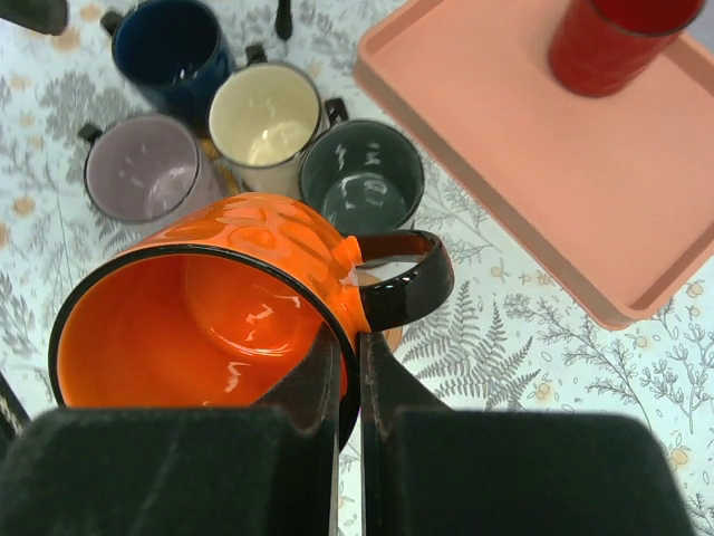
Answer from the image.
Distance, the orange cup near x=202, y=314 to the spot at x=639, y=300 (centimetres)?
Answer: 34.7
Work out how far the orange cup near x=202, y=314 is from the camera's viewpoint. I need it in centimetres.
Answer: 17.2
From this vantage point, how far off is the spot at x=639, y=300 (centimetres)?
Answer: 35.7
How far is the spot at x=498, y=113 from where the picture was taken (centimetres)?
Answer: 40.2
